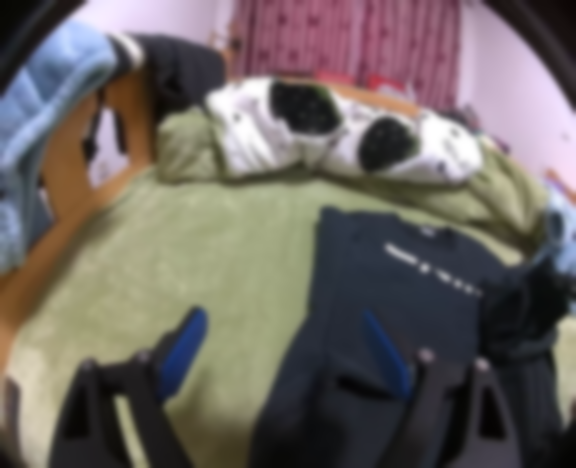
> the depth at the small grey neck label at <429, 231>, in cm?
39 cm
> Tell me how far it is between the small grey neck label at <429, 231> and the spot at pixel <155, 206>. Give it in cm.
56 cm
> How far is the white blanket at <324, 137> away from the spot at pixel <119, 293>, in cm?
46 cm
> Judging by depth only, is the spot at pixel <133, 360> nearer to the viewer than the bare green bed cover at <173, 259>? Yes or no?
yes
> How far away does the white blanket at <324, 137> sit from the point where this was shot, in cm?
41 cm
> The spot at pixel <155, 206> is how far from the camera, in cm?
39 cm
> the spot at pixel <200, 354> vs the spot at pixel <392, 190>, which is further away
the spot at pixel <392, 190>
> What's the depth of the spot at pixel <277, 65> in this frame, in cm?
155 cm
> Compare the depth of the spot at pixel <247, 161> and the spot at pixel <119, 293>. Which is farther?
the spot at pixel <247, 161>
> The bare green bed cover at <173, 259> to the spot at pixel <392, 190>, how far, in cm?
49 cm
